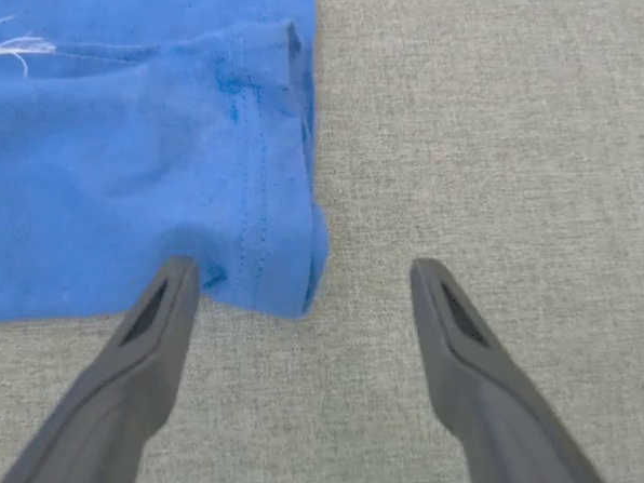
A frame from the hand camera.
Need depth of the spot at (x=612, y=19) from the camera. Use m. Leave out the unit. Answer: 0.195
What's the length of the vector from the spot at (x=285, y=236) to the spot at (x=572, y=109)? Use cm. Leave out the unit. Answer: 11.1
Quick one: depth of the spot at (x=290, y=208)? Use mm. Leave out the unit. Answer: 144
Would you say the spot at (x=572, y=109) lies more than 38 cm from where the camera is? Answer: no
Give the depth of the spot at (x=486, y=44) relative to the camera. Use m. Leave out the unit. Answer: 0.184
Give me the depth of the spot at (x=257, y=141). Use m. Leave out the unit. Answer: 0.154
